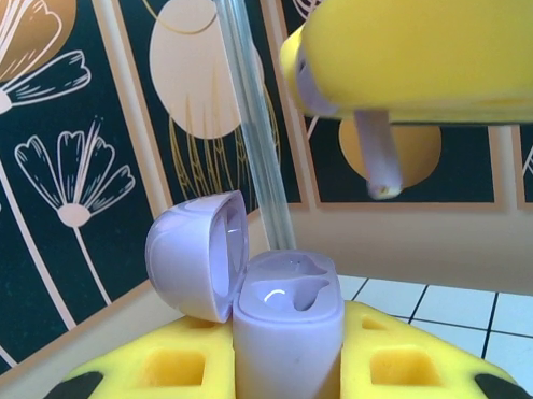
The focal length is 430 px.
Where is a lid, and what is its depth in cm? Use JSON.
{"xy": [196, 244], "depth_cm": 7.2}
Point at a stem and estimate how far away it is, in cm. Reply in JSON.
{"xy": [55, 297], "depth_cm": 51.7}
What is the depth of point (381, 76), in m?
0.063
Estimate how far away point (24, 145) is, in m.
0.494
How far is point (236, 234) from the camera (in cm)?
8.7
